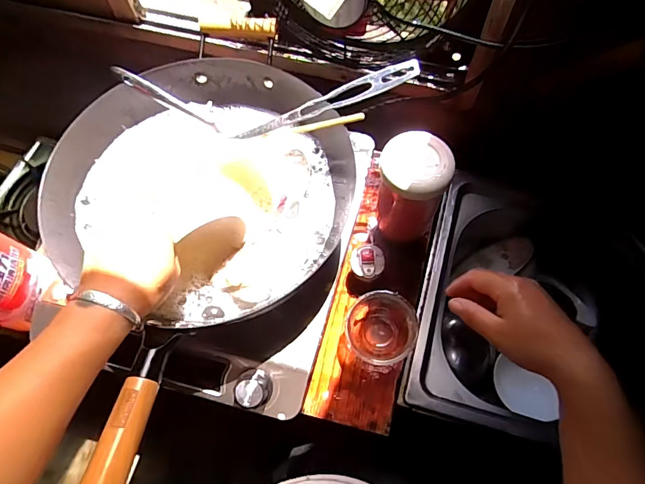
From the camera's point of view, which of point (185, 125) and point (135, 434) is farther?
point (185, 125)

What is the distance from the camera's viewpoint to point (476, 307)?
359mm

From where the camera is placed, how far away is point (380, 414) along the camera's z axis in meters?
0.518

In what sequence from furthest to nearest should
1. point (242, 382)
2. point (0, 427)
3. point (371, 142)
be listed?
point (371, 142), point (242, 382), point (0, 427)

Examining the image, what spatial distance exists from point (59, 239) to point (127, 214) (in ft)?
0.232

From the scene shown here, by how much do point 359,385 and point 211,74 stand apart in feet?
1.483

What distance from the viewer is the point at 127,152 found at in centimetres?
54.0

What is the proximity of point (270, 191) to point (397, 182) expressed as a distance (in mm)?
163

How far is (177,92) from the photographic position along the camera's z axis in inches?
21.86

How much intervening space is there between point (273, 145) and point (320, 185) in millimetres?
84

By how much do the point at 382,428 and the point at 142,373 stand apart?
0.984 ft

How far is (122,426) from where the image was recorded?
0.339 metres

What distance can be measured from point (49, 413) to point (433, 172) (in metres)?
0.399

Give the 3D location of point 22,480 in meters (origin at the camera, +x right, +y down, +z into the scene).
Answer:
(-0.193, 0.155, 0.279)

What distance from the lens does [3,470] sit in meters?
0.270

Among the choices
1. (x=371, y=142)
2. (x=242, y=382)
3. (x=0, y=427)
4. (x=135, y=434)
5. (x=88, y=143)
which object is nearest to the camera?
(x=0, y=427)

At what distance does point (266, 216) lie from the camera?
1.665 ft

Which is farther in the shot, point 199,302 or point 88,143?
point 88,143

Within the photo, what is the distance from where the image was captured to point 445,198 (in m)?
0.655

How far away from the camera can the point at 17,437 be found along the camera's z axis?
279 millimetres

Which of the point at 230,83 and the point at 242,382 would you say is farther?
the point at 230,83

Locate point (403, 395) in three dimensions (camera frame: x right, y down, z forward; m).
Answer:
(0.109, 0.204, 0.537)

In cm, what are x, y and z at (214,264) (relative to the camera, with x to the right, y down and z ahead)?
(-11.9, 2.6, 47.2)
